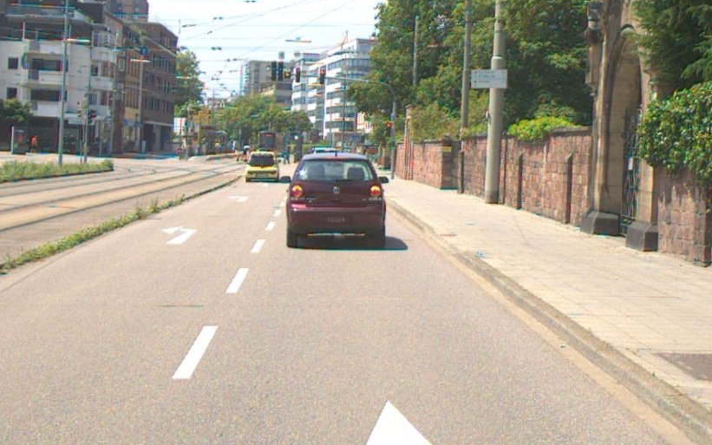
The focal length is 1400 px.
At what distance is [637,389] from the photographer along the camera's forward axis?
30.0 feet

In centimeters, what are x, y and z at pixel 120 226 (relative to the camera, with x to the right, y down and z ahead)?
(-458, 8, 2740)

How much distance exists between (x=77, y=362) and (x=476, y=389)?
9.86 ft

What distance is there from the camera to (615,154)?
2556 cm

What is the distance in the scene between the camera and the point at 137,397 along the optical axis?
28.6 ft

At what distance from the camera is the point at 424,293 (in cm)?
1513

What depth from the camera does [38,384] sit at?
916cm

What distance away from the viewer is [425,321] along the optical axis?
12697mm

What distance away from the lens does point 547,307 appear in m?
13.0

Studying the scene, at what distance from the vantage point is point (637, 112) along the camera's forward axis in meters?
25.4

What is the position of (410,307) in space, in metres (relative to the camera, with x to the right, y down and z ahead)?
(0.54, 0.79, 13.79)

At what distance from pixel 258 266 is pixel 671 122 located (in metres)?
6.16

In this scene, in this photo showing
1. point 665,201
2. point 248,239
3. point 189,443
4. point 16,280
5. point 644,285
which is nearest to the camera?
point 189,443

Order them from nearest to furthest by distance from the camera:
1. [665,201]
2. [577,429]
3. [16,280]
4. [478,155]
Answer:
[577,429] → [16,280] → [665,201] → [478,155]

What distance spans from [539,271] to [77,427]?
9836 millimetres

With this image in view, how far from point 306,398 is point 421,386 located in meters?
0.80

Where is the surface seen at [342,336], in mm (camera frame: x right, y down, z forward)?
(-108, 897, 11673)

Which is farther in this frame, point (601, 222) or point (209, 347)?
point (601, 222)

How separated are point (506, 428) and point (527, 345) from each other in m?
3.50

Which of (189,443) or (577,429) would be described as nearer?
(189,443)

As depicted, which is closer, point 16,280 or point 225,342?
point 225,342

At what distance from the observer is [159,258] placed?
19659 millimetres

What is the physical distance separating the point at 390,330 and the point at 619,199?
14.4 metres
